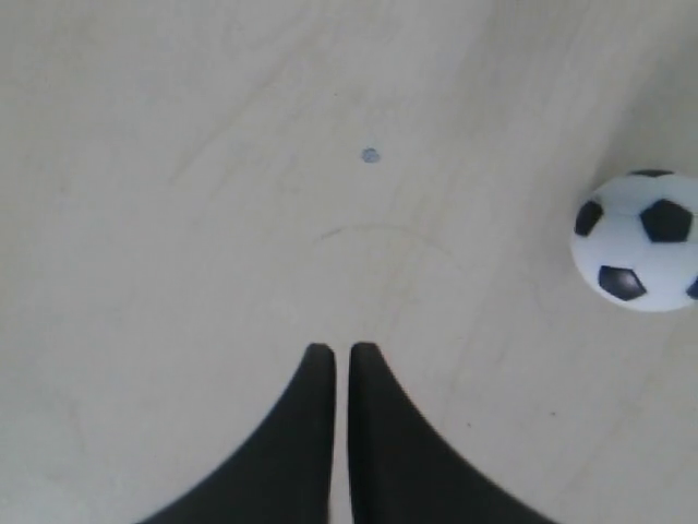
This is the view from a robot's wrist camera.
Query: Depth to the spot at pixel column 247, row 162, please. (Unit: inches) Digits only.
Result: 5.7
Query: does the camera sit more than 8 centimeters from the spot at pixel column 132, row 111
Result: Yes.
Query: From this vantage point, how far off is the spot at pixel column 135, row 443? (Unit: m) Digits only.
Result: 0.167
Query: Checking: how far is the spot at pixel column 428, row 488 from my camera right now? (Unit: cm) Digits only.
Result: 6.6
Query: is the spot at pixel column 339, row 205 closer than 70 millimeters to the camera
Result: No.
